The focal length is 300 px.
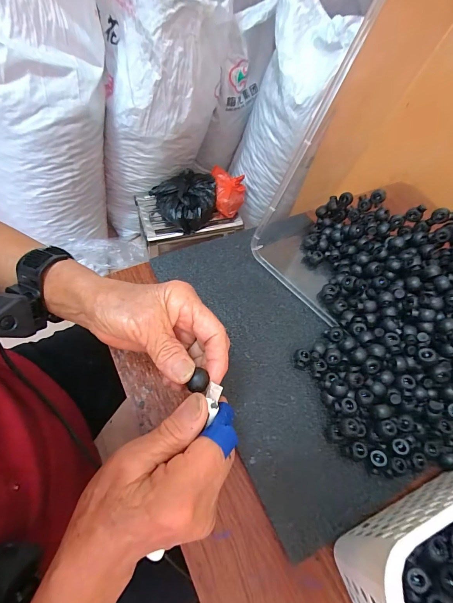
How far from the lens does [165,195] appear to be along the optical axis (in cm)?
83.8

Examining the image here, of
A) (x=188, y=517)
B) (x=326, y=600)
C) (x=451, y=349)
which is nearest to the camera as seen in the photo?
(x=188, y=517)

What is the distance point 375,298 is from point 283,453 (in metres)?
0.19

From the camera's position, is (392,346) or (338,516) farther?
(392,346)

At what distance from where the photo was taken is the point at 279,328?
1.188ft

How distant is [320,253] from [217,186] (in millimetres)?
566

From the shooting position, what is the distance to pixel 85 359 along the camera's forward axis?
43.8 centimetres

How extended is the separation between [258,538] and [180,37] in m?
0.78

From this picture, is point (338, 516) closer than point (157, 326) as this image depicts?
No

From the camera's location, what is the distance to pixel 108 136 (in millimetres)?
774

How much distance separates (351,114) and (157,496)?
74.3cm

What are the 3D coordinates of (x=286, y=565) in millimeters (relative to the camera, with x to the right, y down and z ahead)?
(48, 220, 259)

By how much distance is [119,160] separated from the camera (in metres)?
0.82

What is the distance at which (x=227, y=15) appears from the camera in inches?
23.17

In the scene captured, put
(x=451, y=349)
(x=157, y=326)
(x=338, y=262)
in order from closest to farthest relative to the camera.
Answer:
(x=157, y=326) < (x=451, y=349) < (x=338, y=262)

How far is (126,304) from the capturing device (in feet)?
0.71

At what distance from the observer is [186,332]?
245 mm

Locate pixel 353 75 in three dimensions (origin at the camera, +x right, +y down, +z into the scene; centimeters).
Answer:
(22.7, -40.8, 55.4)

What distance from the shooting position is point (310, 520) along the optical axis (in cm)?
27.2

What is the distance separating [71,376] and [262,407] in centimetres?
29.3

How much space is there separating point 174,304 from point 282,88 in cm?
63.8

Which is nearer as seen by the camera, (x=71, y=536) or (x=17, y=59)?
(x=71, y=536)

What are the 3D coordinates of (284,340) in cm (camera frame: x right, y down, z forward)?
(6.6, 4.5, 35.5)
